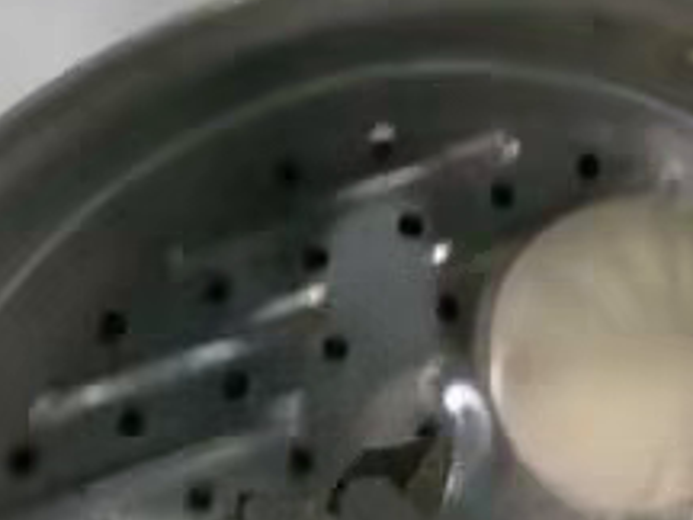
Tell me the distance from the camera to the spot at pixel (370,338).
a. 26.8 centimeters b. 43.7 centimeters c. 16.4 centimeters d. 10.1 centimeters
a.
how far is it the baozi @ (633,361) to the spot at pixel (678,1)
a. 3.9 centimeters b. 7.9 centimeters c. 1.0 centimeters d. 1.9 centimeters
b.
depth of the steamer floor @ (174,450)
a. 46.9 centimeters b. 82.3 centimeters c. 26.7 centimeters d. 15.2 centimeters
c.
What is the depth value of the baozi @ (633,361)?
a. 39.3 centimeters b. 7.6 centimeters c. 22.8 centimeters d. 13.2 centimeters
c.
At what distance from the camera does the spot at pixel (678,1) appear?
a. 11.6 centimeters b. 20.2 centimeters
b.
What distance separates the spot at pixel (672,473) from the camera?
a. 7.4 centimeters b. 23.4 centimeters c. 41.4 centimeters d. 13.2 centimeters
b.
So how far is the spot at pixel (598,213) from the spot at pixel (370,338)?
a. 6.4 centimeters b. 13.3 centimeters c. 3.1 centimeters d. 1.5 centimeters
a.
